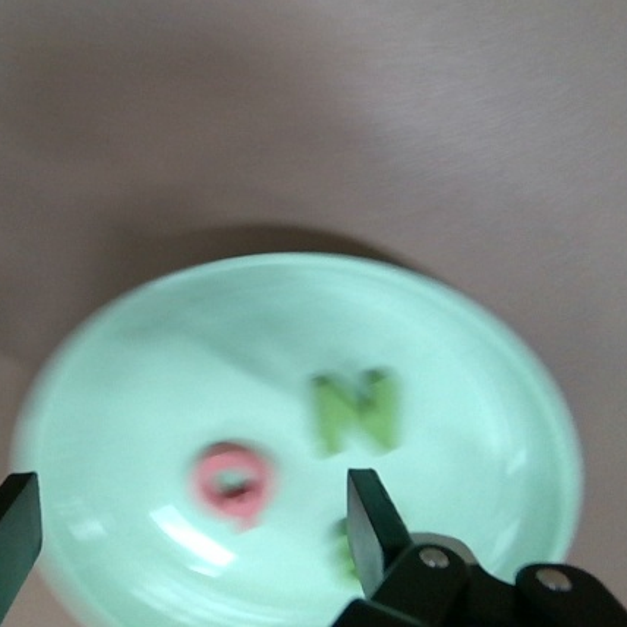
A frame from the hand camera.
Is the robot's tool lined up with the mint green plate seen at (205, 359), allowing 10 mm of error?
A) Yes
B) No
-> B)
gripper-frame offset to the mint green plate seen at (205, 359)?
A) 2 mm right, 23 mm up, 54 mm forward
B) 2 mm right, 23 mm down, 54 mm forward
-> A)
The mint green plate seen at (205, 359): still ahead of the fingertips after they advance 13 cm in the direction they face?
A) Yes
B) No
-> B)
